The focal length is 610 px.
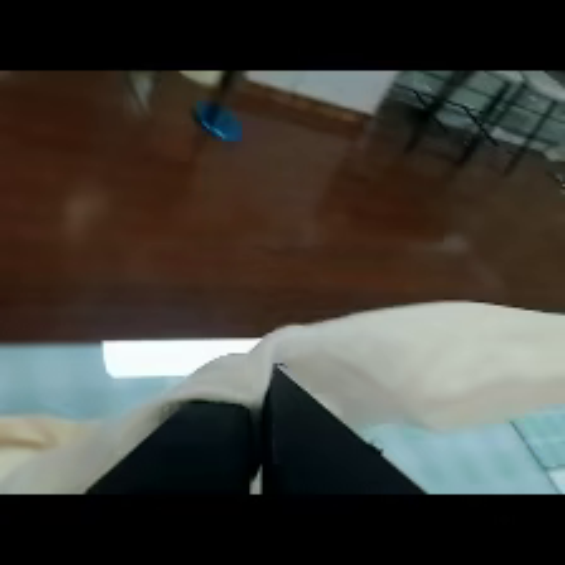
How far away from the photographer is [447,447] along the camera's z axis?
2.988 feet

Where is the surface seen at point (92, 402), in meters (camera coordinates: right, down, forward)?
(-0.198, 0.127, 0.699)

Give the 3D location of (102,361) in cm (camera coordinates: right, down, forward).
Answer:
(-19.7, 8.5, 74.2)

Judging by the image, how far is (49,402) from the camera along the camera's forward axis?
67.5 centimetres

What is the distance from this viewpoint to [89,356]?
739 mm

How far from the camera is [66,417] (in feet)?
2.211

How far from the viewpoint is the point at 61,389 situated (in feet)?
2.270

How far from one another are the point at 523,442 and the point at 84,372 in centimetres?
71.3

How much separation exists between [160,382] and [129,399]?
51mm

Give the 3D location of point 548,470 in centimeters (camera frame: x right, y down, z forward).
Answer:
(45.9, 28.7, 97.6)

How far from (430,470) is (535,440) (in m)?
0.265

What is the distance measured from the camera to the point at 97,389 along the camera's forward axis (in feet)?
2.335

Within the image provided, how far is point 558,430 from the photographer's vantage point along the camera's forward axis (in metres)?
1.062

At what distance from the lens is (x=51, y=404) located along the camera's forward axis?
67.3cm

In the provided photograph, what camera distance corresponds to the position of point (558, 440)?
104.1 cm
